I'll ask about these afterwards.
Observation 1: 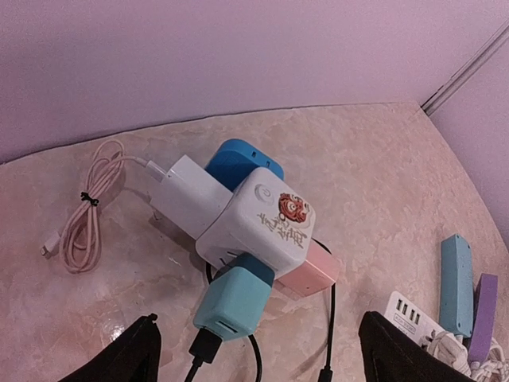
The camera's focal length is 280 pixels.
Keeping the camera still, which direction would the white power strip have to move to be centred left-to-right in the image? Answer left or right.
Left.
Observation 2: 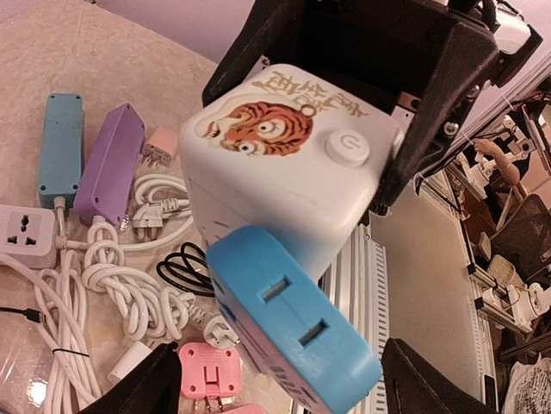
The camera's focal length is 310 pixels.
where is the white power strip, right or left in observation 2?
Left.
